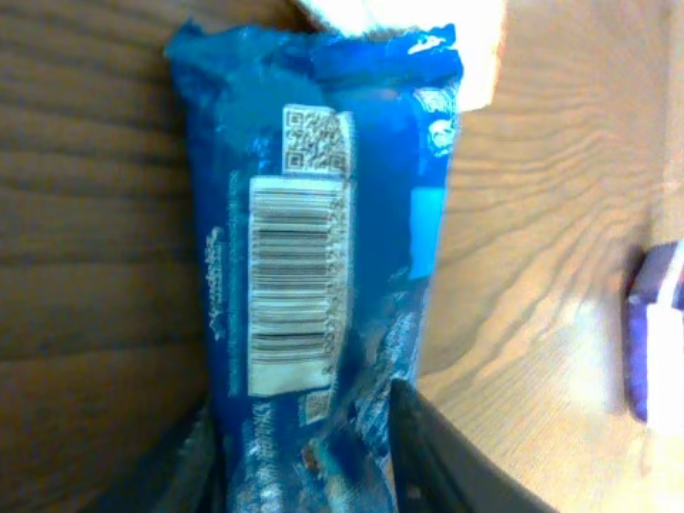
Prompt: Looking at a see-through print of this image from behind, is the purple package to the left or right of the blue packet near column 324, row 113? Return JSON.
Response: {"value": "left"}

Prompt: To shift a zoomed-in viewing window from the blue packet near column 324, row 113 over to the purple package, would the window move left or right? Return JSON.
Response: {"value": "right"}

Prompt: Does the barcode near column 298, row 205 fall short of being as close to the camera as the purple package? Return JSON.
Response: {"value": "no"}

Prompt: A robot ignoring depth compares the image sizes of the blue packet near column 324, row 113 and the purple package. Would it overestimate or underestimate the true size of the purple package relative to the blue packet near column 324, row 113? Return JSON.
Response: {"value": "underestimate"}

